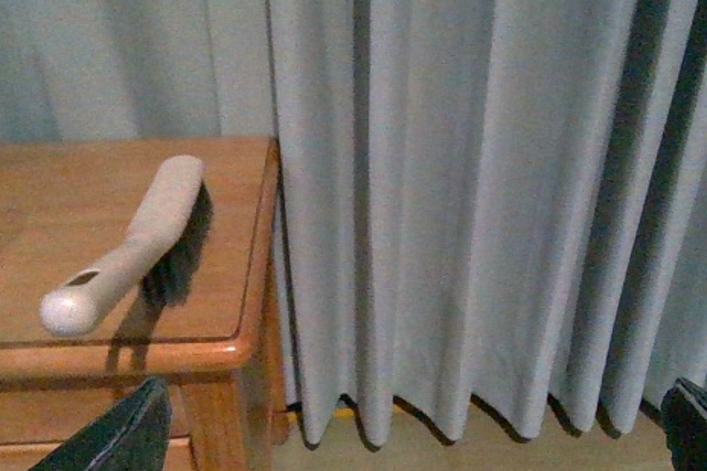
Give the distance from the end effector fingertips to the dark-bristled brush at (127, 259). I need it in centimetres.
About 30.2cm.

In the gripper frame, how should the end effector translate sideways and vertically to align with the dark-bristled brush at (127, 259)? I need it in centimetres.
Left by 14.9cm, then down by 10.9cm.

